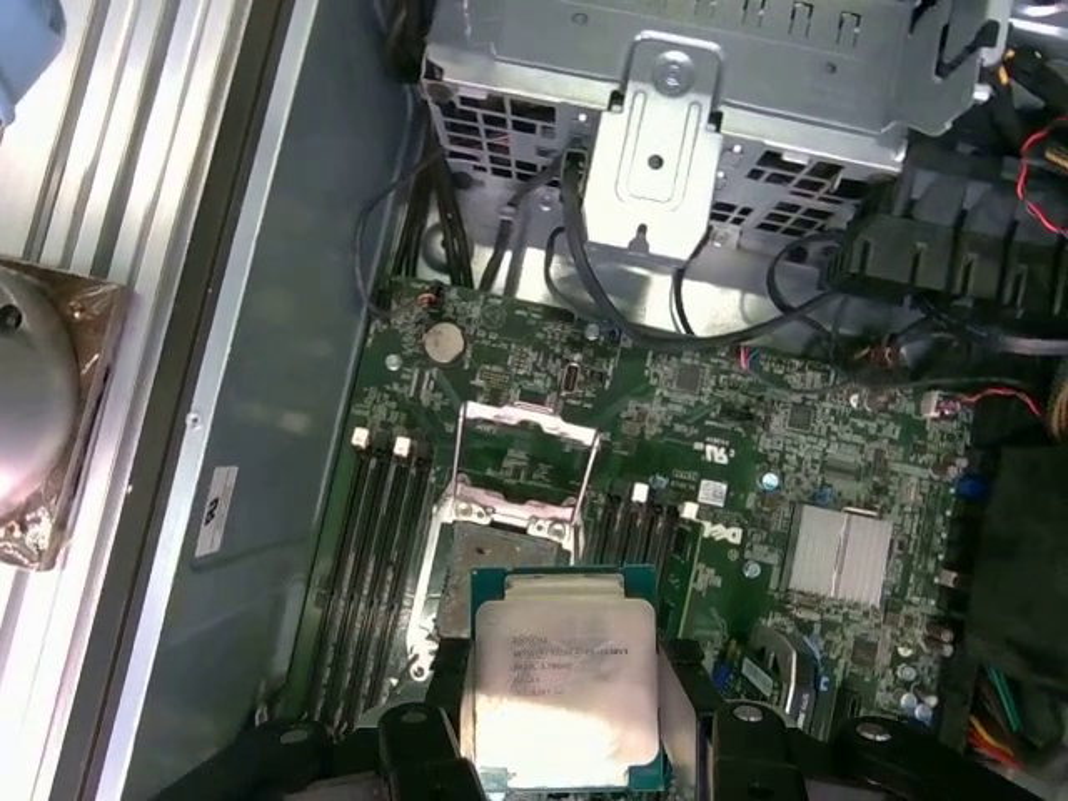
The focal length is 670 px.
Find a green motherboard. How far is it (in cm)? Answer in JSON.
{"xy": [785, 499], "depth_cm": 32.5}
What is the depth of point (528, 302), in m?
0.335
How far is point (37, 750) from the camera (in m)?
0.347
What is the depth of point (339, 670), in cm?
32.1
